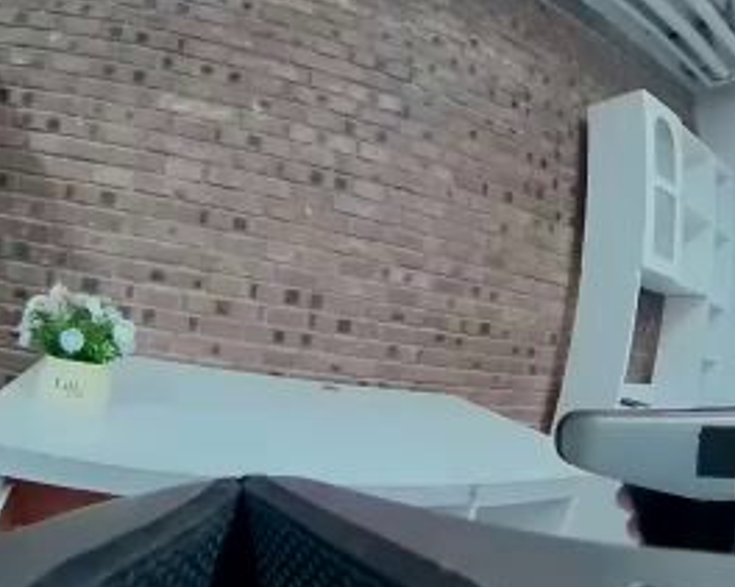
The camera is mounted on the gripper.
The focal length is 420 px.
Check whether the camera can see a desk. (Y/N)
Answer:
Y
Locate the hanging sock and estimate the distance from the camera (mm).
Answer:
I don't see the hanging sock anywhere in the frame.
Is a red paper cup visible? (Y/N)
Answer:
N
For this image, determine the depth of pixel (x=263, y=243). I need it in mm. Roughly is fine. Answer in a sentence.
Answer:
The distance between the lens and pixel (x=263, y=243) is 1108 millimeters.
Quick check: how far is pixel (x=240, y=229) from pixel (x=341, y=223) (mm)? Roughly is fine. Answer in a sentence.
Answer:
The estimated distance from pixel (x=341, y=223) to pixel (x=240, y=229) is 297 millimeters.
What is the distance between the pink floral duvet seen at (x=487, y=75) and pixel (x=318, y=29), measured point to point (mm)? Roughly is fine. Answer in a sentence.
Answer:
This image doesn't seem to have a pink floral duvet in it.
